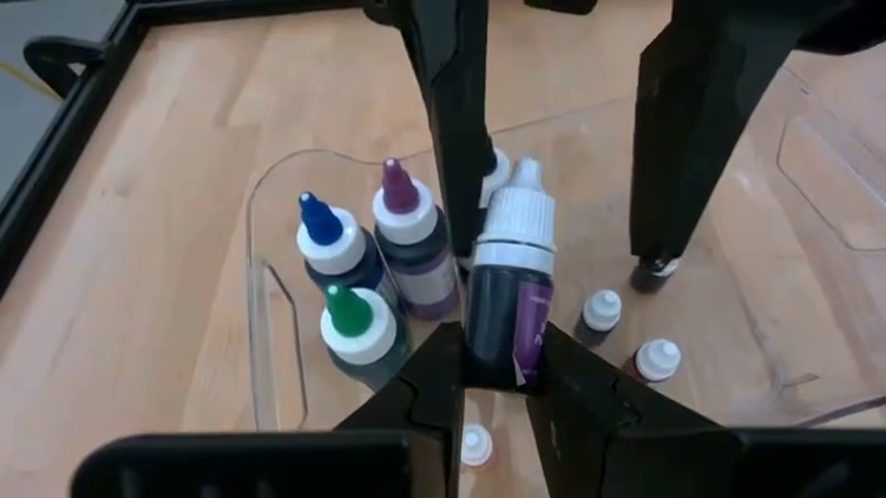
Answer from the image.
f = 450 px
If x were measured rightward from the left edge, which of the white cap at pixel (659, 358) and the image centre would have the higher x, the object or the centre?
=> the object
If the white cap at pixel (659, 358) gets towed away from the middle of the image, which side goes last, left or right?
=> left
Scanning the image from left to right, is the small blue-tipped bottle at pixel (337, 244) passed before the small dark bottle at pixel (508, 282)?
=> yes
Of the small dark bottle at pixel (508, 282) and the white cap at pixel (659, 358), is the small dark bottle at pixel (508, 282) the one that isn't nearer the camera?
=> no
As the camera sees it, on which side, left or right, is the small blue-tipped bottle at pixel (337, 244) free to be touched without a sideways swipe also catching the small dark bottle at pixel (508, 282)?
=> left
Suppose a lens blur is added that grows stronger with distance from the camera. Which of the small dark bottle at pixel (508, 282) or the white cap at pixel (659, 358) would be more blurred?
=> the white cap
